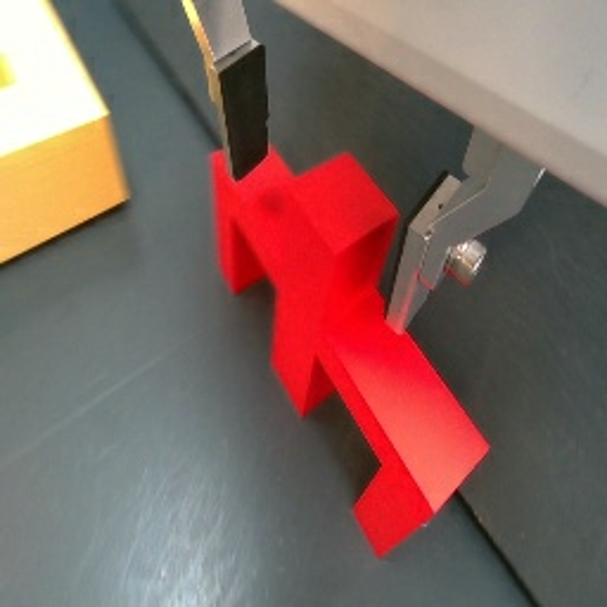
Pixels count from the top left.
Now find how far the point at (24,468) is from the point at (529,475). (Unit: inches) Round it. Digits only. -> 9
Now find how far the point at (174,347) is from the point at (356,444). (Unit: inches) Round it. Digits only. -> 4
Now find how far the point at (380,259) is from the point at (378,112). (Unit: inches) Round it. Digits only. -> 4
which is nearer, the point at (356,444) or the point at (380,259) -> point at (380,259)
The point at (378,112) vs the point at (24,468), which is nearer the lens? -> point at (24,468)
which one is more distant the point at (174,347) or the point at (529,475) -> point at (174,347)
